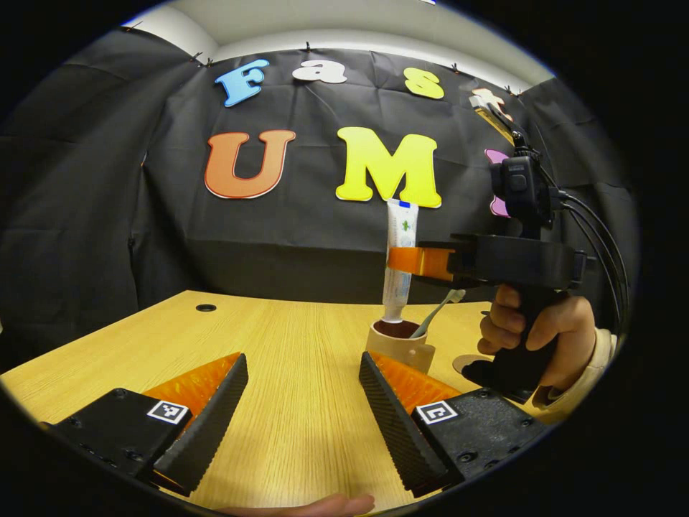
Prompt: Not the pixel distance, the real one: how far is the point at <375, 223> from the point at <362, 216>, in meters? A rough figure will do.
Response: 0.05m.

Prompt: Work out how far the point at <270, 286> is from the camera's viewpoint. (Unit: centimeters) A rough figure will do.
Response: 66cm.

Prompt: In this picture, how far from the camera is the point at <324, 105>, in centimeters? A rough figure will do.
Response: 68cm.

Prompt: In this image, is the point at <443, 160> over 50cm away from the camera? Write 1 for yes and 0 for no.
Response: 1

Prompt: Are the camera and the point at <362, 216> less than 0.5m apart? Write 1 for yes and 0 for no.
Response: 0

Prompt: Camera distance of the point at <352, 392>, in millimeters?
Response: 257mm.

